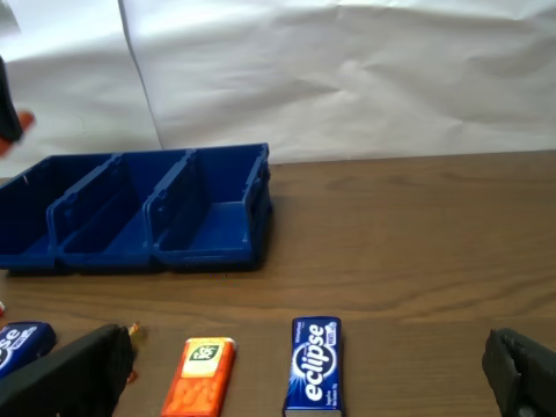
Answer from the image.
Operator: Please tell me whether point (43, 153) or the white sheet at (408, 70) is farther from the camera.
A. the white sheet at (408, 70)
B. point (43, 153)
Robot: B.
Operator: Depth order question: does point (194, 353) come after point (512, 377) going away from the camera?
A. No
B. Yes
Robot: B.
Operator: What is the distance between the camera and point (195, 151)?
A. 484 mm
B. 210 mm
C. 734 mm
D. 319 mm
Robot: A.
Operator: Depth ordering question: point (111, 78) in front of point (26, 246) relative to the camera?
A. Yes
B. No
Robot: B.
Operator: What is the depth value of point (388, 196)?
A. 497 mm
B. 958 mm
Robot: A.
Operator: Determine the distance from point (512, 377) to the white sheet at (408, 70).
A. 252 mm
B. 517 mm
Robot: B.
